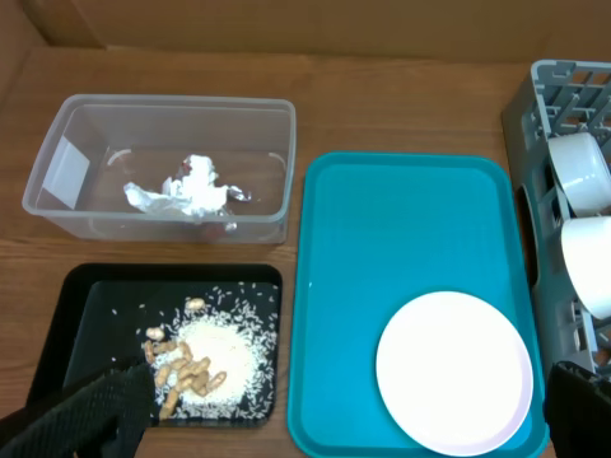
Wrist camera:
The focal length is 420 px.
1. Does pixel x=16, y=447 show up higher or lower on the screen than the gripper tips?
lower
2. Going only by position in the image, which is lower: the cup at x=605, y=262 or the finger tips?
the finger tips
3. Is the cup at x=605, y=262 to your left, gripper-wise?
no
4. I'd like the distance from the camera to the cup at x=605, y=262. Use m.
0.421 m
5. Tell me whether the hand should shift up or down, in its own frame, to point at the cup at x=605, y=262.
down
